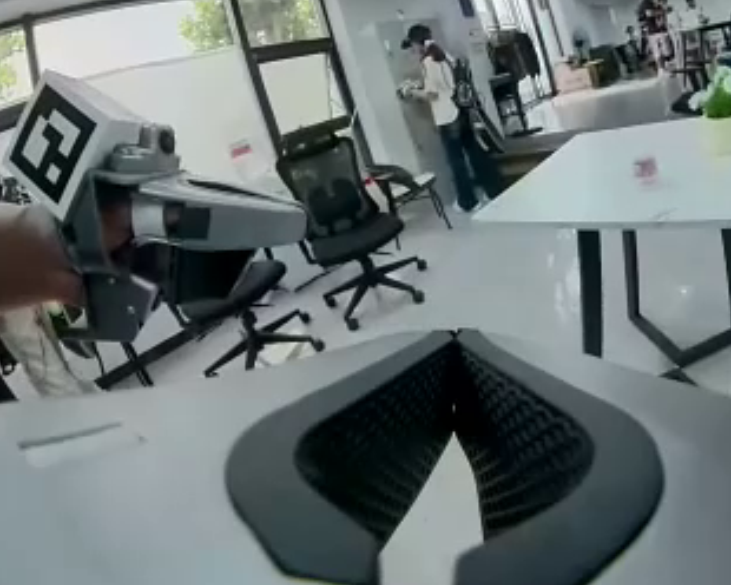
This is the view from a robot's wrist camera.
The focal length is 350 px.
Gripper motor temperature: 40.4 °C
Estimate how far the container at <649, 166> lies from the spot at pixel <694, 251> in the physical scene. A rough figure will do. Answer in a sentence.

The spot at pixel <694, 251> and the container at <649, 166> sit about 130 cm from each other.

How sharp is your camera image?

Rather soft and slightly blurry.

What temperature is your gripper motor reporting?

40.4 °C

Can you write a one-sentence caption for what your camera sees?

A dark gripper sits above a white table in a bright room with office chairs and a person standing in the background.

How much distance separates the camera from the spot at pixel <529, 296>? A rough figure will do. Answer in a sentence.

Seen from the camera, the spot at pixel <529, 296> lies at a depth of 167 cm.

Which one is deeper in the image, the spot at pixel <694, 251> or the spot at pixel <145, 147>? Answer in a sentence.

From the camera's viewpoint, the farther of the spot at pixel <145, 147> and the spot at pixel <694, 251> is the spot at pixel <694, 251>.

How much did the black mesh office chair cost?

I can't tell the chair's price from a photo.

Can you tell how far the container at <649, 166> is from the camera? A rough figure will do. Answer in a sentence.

The distance from the camera to the container at <649, 166> is 48 cm.

